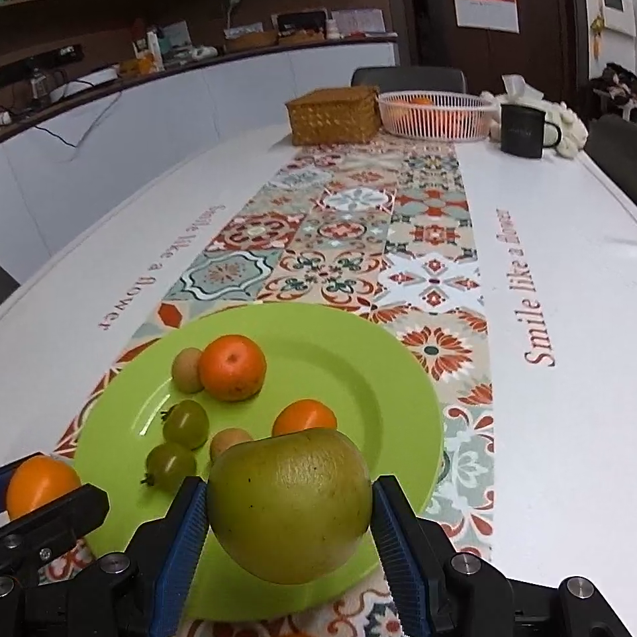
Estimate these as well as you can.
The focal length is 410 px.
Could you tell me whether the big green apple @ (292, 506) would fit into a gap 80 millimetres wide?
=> yes
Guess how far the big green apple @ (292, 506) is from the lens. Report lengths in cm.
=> Looks like 9.8 centimetres.
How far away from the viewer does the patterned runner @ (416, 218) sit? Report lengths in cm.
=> Roughly 42.2 centimetres.
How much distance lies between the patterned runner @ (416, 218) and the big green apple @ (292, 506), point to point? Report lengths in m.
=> Approximately 0.411 metres.
